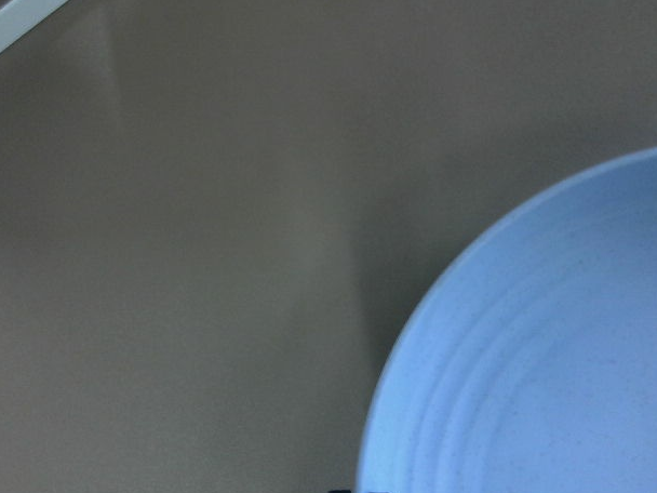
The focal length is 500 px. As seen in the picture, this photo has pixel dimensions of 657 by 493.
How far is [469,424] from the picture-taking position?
165 millimetres

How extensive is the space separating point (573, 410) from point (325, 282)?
0.303 feet

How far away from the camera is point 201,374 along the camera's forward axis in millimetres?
177

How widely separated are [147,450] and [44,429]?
3.9cm

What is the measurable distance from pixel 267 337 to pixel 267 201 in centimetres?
4.8

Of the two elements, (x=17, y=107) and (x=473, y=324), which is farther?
(x=17, y=107)

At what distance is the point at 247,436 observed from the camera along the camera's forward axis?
176 mm

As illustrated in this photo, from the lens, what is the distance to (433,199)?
0.172m

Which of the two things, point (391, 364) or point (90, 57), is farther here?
point (90, 57)

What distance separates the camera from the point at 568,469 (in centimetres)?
16.6

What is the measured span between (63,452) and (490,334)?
15.7 centimetres

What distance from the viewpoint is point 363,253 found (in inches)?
6.85

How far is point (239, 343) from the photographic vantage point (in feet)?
0.580

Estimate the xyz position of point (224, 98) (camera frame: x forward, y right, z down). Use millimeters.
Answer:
(178, -37, -52)

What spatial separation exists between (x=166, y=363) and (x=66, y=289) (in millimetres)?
46

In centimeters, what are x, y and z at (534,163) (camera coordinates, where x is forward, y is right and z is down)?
(17.0, 6.9, -2.8)

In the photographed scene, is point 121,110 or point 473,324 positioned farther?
point 121,110

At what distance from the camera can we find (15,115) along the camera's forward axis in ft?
0.603

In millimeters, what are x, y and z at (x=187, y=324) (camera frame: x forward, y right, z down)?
(178, -50, 28)

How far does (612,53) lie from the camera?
0.168 meters
